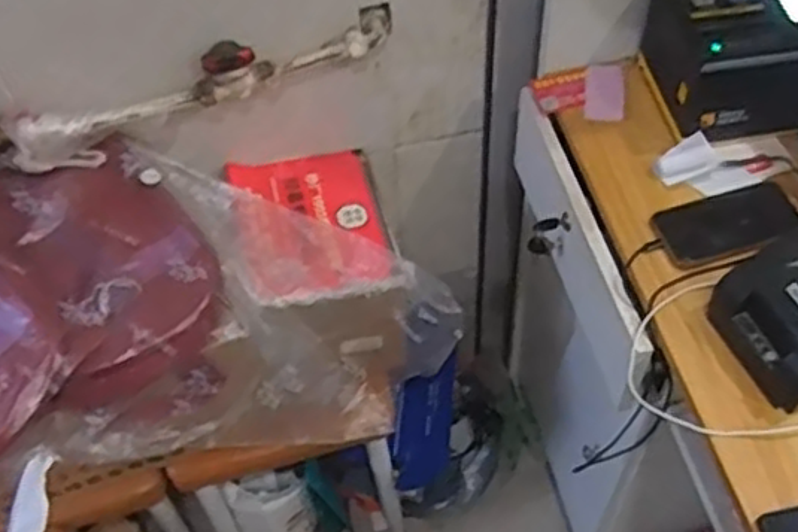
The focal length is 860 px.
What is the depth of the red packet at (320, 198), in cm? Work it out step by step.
Endpoints: (223, 171), (390, 240)
Actual size ≈ 21.5 cm
Size in the image = √((390 - 223)² + (240 - 171)²) = 181 px
Distance from the camera = focal length × actual size / size in the image = 860 × 21.5 / 181 = 102.2 cm
